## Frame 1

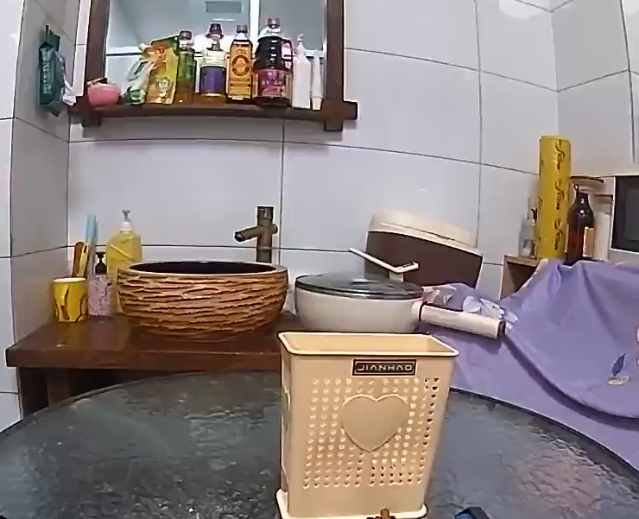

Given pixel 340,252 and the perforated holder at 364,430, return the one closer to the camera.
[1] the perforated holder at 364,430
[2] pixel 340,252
1

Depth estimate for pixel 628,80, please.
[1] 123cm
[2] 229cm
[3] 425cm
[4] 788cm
1

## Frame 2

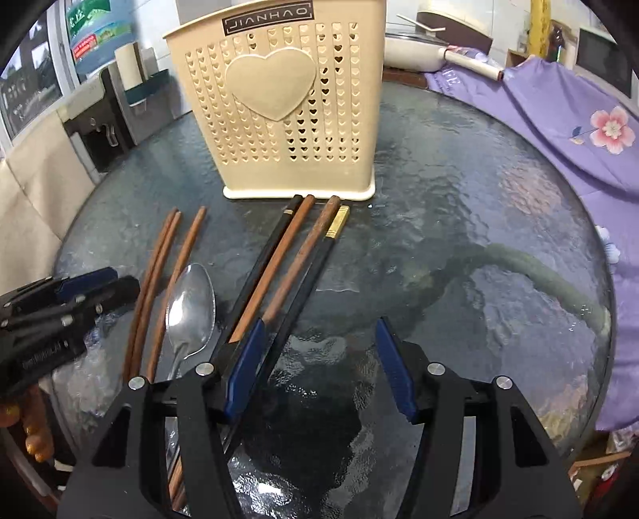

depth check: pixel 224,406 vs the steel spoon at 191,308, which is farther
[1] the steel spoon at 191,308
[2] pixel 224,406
1

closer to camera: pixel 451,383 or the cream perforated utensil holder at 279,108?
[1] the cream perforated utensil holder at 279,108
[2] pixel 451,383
2

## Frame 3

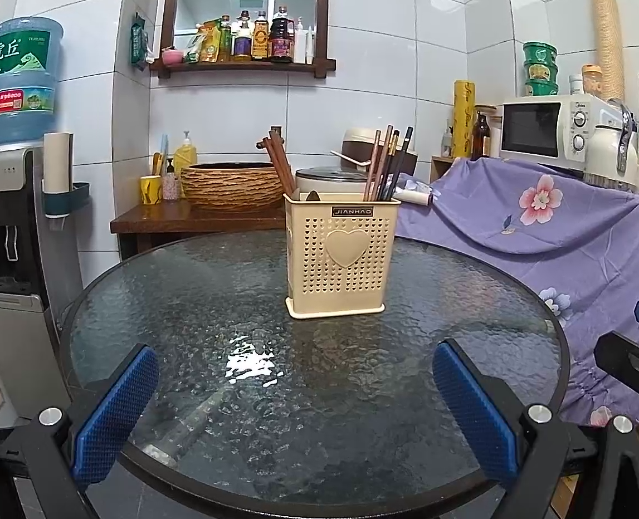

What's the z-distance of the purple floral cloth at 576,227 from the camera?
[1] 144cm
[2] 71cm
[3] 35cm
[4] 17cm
2

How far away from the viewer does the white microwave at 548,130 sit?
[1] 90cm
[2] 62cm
1

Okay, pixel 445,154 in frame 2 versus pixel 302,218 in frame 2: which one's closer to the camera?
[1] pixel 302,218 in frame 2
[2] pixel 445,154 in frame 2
1

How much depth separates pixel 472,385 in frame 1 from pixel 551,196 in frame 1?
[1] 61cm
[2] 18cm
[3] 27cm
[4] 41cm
4

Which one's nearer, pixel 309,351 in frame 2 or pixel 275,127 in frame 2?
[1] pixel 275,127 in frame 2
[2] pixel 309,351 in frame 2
2

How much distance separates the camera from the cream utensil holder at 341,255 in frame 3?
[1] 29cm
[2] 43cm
2

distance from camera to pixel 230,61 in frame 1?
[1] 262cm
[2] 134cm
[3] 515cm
2

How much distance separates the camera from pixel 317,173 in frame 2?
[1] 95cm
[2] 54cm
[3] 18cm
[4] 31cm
3

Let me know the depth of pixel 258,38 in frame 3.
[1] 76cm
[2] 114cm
2

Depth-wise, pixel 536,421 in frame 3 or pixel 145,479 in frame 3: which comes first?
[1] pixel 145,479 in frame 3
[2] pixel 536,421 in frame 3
2

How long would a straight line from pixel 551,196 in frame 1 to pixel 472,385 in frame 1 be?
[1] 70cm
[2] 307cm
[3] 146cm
1

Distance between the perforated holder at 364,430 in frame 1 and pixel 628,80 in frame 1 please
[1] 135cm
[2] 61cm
1

